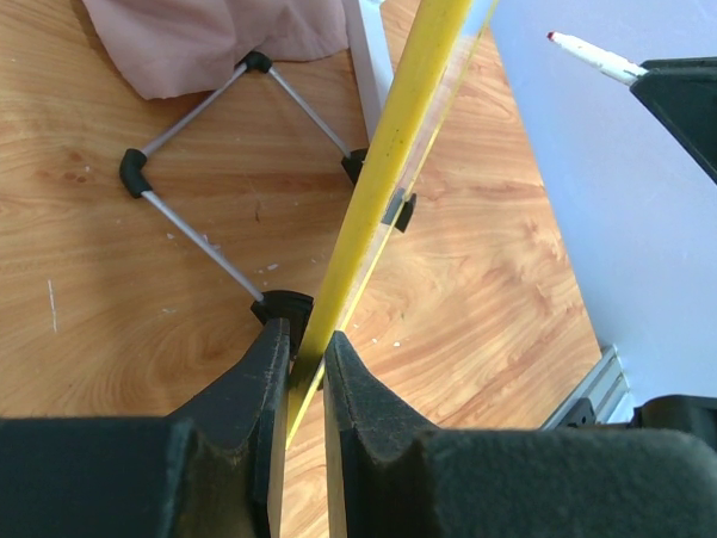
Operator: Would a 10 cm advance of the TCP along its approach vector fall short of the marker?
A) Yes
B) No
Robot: A
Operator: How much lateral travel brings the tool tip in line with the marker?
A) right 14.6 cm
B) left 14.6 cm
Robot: A
